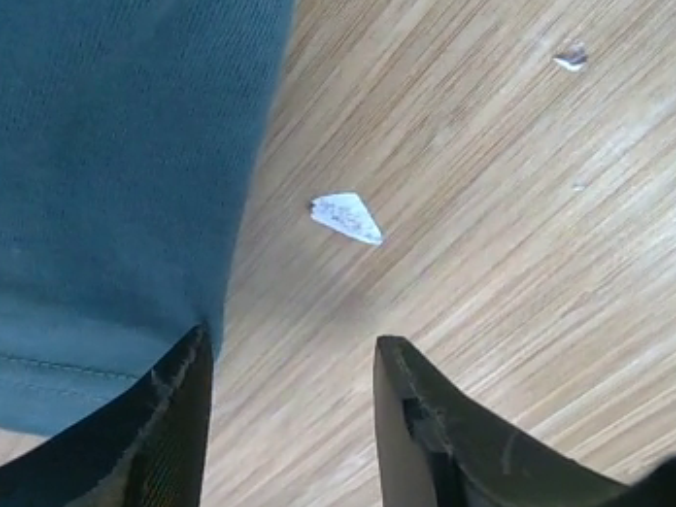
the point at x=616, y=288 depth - 0.161 metres
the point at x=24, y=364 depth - 0.160 metres
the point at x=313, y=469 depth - 0.203 metres
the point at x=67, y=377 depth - 0.163 metres
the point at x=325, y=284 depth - 0.153 metres
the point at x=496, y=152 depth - 0.133 metres
